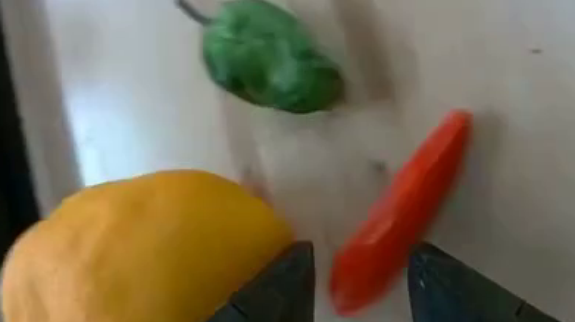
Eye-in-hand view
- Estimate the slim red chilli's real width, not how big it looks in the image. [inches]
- 0.5 in
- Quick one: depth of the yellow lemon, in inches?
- 3.7 in
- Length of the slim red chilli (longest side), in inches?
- 2.2 in
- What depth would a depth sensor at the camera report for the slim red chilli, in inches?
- 4.3 in
